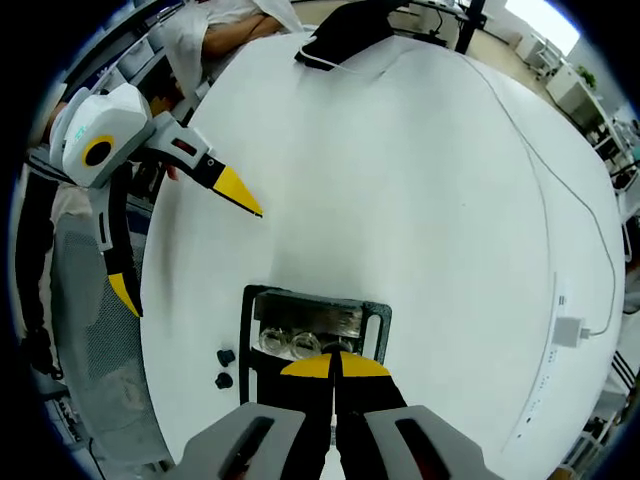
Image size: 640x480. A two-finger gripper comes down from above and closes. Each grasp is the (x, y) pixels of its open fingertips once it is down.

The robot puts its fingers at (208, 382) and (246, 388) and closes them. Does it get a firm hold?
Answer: Yes

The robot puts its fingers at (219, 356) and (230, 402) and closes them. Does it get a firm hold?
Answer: No

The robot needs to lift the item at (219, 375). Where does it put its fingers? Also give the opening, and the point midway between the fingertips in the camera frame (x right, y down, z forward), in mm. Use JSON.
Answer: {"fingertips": [[213, 366], [237, 394]], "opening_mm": 39, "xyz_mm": [-114, 137, 176]}

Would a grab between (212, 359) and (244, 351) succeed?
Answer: No

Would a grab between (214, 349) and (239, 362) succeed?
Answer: Yes

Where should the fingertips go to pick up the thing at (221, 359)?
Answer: [[215, 330], [240, 381]]

